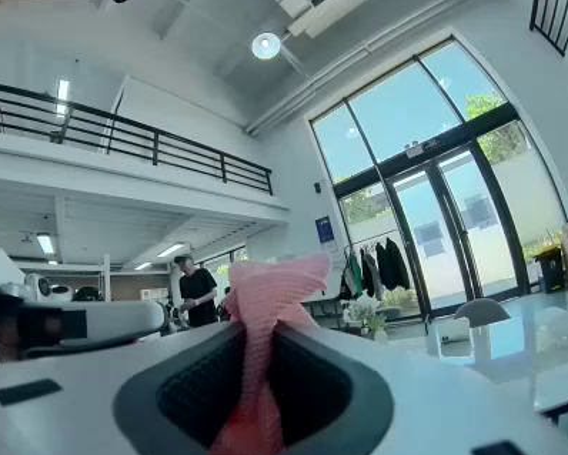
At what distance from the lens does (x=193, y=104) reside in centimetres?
374.2

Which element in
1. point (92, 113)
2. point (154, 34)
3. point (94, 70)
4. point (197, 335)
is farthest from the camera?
point (154, 34)

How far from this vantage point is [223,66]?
3769mm

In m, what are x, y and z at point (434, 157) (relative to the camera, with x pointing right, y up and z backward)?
(2.496, 1.108, -3.104)

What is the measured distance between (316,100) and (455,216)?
3.431 metres

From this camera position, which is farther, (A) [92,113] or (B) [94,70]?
(B) [94,70]

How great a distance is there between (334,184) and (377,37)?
2948 millimetres

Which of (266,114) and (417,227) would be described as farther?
(266,114)

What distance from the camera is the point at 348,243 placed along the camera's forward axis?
3835mm

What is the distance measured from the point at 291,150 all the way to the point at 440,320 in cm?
420.4

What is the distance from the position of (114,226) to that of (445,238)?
5641 mm

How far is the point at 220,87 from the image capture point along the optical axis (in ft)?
13.283

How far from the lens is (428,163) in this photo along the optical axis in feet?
10.473

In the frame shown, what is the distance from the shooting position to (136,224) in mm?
3396

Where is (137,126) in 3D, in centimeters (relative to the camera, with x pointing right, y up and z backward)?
(-215.1, 151.1, -255.3)

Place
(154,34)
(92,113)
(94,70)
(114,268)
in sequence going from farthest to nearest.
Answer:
(114,268) → (154,34) → (94,70) → (92,113)

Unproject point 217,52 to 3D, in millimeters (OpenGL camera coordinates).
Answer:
(-1264, 3572, -3438)

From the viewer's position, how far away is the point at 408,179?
3.424 meters

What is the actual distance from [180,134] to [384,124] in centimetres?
368.7

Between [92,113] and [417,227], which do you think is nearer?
[92,113]

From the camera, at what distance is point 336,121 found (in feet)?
13.895

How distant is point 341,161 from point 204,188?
2721 mm

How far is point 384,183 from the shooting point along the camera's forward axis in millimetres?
3642
